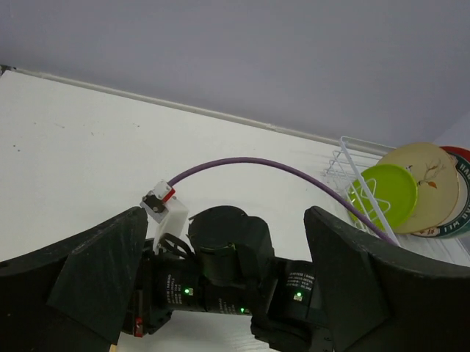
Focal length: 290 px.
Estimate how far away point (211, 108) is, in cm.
73.7
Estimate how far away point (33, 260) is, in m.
0.08
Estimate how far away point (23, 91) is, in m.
0.54
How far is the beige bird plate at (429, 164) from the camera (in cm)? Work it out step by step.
True size ≈ 18.4 cm
Edge pixels: (411, 143), (431, 226)
Size in pixels = √((431 - 411)² + (226 - 143)²) = 85 px
Depth = focal length × true size / size in pixels = 290 × 18.4 / 85 = 62.8 cm
